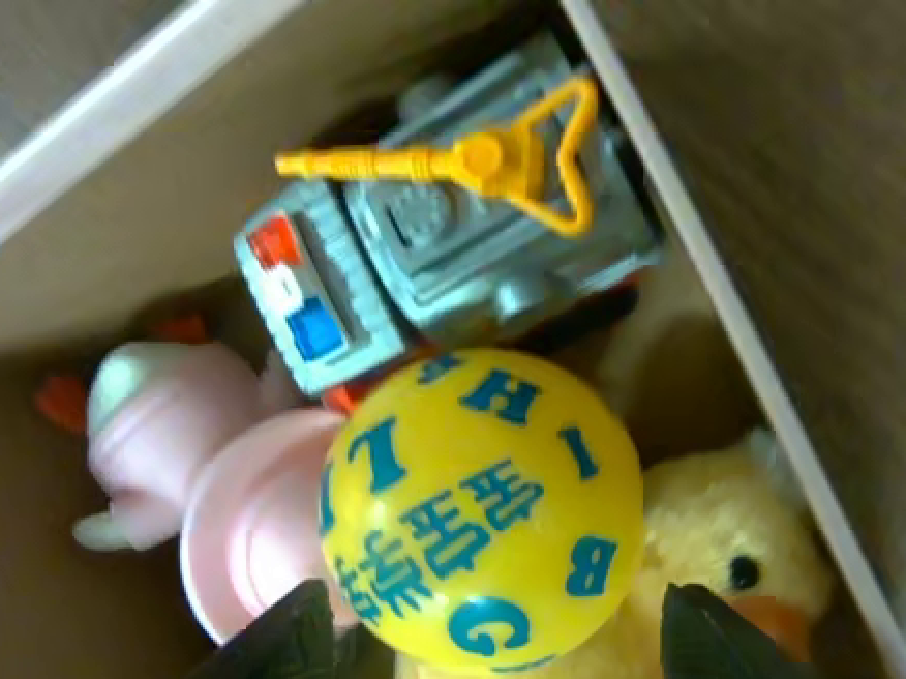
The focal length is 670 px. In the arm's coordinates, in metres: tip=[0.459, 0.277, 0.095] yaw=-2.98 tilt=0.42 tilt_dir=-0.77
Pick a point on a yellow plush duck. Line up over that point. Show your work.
Yellow plush duck: at (739, 547)
Spot straight below the gripper: (528, 576)
Offset right in the image ≈ 0.037 m
Offset up in the image ≈ -0.006 m, ignoring height (the point only appears above the landing spot because of the viewpoint)
Image right, in the arm's axes = (cos(yaw), sin(yaw)) = (cos(-2.98), sin(-2.98)) = (-0.987, -0.161)
Image up, in the arm's axes = (-sin(yaw), cos(yaw)) = (0.161, -0.987)
Move = offset right × image right + offset up × image up = 0.037 × (-0.987, -0.161) + (-0.006) × (0.161, -0.987) = (-0.037, 0.000) m
Goal = tip + move = (0.459, 0.277) + (-0.037, 0.000) = (0.422, 0.277) m
Distance to move = √((-0.037)² + 0.000²) = 0.037 m
Lined up before moving (within 0.02 m)? 0.037 ≥ 0.02, so no
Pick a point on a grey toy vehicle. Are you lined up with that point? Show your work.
Grey toy vehicle: at (451, 230)
Spot straight below the gripper: (528, 576)
Offset right in the image ≈ -0.018 m
Offset up in the image ≈ 0.058 m
Image right, in the arm's axes = (cos(yaw), sin(yaw)) = (cos(-2.98), sin(-2.98)) = (-0.987, -0.161)
Image up, in the arm's axes = (-sin(yaw), cos(yaw)) = (0.161, -0.987)
Move = offset right × image right + offset up × image up = -0.018 × (-0.987, -0.161) + 0.058 × (0.161, -0.987) = (0.027, -0.054) m
Goal = tip + move = (0.459, 0.277) + (0.027, -0.054) = (0.486, 0.223) m
Distance to move = √(0.027² + (-0.054)²) = 0.060 m
Lined up (within 0.02 m)? 0.060 ≥ 0.02, so no
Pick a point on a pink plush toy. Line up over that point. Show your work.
Pink plush toy: at (191, 444)
Spot straight below the gripper: (528, 576)
Offset right in the image ≈ -0.102 m
Offset up in the image ≈ 0.008 m
Image right, in the arm's axes = (cos(yaw), sin(yaw)) = (cos(-2.98), sin(-2.98)) = (-0.987, -0.161)
Image up, in the arm's axes = (-sin(yaw), cos(yaw)) = (0.161, -0.987)
Move = offset right × image right + offset up × image up = -0.102 × (-0.987, -0.161) + 0.008 × (0.161, -0.987) = (0.102, 0.009) m
Goal = tip + move = (0.459, 0.277) + (0.102, 0.009) = (0.561, 0.286) m
Distance to move = √(0.102² + 0.009²) = 0.102 m
Lined up before moving (within 0.02 m)? 0.102 ≥ 0.02, so no
